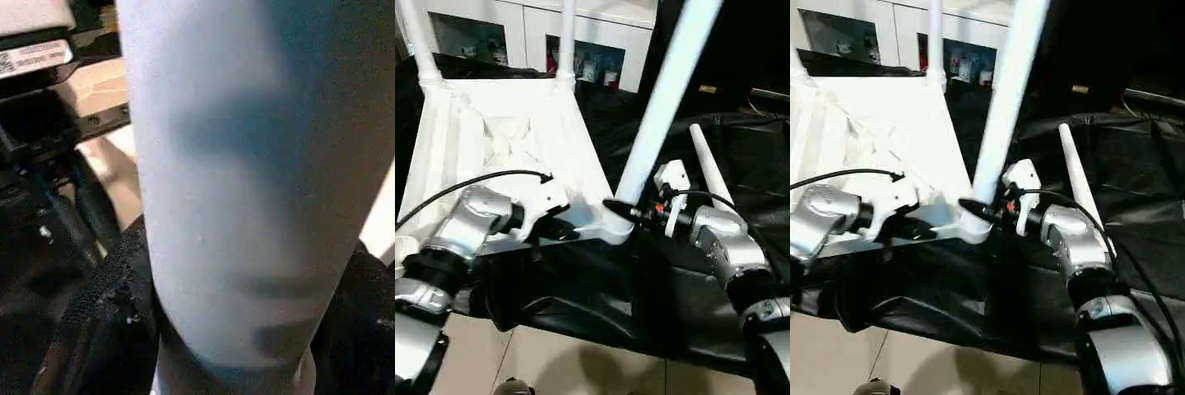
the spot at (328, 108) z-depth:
41 mm
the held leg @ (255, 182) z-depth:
47 mm
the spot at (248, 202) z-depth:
49 mm
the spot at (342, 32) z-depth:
36 mm
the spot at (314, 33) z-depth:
36 mm
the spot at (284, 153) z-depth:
44 mm
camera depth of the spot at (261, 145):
44 mm
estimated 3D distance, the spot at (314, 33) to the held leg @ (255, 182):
20 mm
